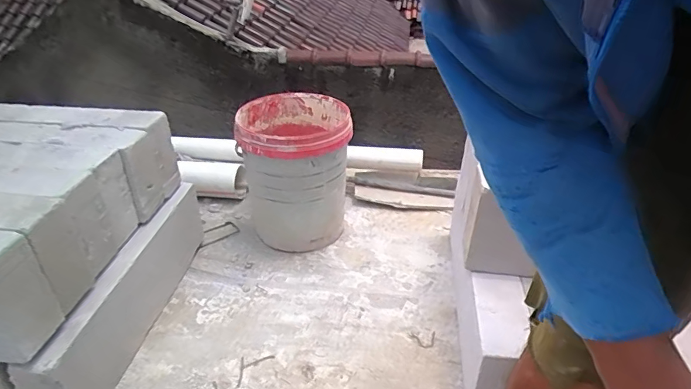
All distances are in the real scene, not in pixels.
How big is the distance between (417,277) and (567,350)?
691 mm

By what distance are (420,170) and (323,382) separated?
2.616ft

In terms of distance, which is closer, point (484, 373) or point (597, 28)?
point (597, 28)

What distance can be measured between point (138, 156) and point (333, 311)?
1.885 ft

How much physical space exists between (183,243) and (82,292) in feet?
1.198

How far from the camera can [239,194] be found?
154.5 cm

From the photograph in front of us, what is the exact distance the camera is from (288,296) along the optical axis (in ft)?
3.876

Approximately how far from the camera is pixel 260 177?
45.91 inches

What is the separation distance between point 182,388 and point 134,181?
0.450 m

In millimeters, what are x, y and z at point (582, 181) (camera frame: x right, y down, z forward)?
(176, -10, 344)

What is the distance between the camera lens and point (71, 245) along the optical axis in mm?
857

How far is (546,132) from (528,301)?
17.53 inches

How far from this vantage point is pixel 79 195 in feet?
2.767

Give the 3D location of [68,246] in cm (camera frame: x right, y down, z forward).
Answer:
(-50.8, 9.5, 85.0)

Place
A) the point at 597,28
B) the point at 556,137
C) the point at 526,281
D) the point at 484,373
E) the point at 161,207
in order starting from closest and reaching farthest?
the point at 597,28, the point at 556,137, the point at 484,373, the point at 526,281, the point at 161,207

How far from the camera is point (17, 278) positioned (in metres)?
0.748

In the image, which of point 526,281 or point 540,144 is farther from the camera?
point 526,281

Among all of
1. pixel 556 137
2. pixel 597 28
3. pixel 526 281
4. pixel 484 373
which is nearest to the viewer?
pixel 597 28

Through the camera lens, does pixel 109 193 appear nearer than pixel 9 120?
Yes

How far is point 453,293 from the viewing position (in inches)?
47.05

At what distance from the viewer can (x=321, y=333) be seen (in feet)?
3.545

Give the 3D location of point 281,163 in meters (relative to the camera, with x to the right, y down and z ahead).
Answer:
(-0.160, -0.078, 1.156)

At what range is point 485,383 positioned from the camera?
83.6 centimetres
